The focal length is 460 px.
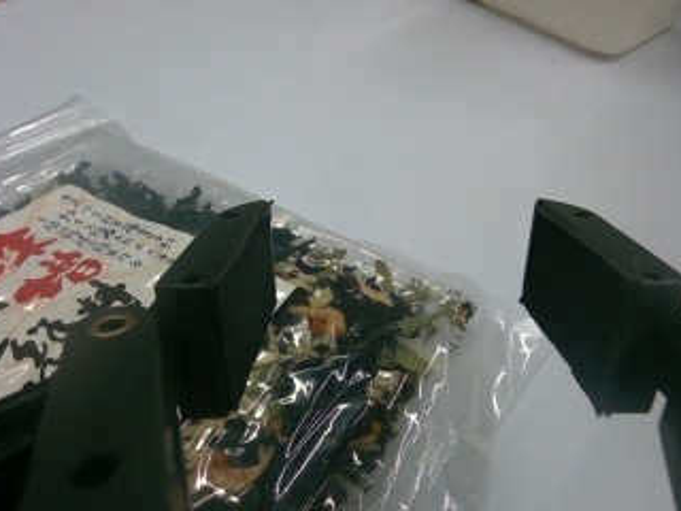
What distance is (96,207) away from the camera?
0.20 m

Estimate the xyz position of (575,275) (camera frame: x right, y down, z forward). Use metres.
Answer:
(0.047, 0.004, 0.089)

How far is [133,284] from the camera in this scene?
0.17 meters

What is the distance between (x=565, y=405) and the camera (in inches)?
6.51

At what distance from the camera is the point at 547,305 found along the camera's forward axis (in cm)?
9.9

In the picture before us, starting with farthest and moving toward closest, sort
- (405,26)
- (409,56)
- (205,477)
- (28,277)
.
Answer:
(405,26) → (409,56) → (28,277) → (205,477)

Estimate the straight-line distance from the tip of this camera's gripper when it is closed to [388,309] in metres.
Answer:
0.07

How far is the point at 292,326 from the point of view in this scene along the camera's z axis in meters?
0.16

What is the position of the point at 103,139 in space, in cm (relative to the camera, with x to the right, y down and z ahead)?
(-12.5, -6.1, 25.2)

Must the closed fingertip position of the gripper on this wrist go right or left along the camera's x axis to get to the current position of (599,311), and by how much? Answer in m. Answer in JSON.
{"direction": "right", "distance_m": 0.035}

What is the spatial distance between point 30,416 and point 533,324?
17.3 centimetres

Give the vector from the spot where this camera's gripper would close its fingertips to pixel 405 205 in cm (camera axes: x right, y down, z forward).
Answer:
(2.1, -2.1, 12.5)

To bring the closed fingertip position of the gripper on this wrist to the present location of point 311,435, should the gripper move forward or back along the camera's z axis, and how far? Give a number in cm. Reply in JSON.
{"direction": "forward", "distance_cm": 3.1}

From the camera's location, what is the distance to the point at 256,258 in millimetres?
97

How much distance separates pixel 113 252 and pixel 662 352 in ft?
0.58

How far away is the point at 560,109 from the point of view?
11.74 inches

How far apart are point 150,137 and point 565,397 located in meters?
0.24

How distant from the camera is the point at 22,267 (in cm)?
17.6

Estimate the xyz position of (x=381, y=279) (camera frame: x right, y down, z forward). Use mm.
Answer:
(17, 10, 185)

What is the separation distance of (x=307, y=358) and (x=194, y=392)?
73 mm

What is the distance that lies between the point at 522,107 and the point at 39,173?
0.910ft

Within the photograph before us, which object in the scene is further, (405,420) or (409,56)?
(409,56)

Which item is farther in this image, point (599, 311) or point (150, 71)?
point (150, 71)

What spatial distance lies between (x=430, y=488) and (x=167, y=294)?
107mm

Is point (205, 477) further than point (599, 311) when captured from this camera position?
Yes

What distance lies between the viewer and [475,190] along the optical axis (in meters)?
0.24

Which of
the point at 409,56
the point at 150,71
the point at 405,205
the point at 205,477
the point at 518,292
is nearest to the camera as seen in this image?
the point at 205,477
